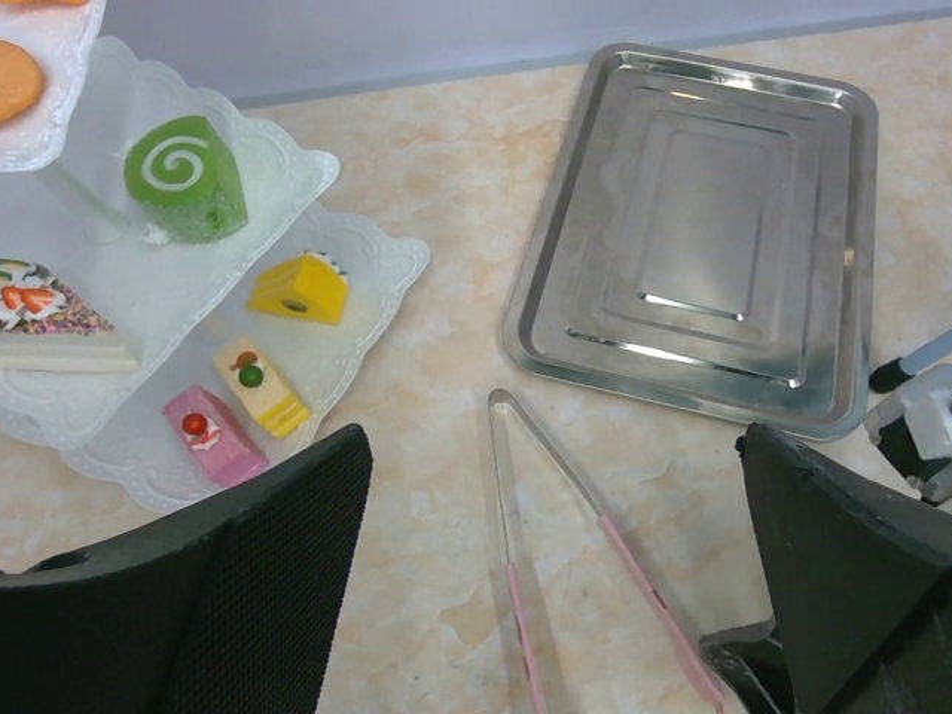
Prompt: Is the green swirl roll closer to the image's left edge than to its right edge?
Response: yes

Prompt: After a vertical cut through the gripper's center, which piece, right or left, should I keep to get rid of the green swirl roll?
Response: right

